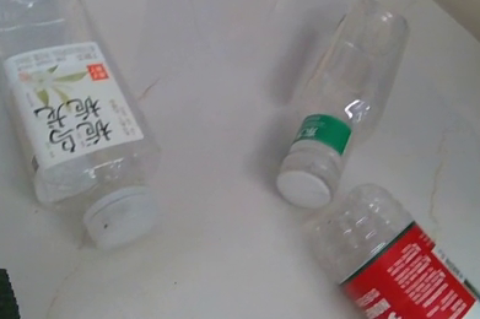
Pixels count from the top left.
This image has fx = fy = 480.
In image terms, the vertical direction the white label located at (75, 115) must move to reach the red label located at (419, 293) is down.
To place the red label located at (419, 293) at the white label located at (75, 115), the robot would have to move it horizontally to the left in the image.
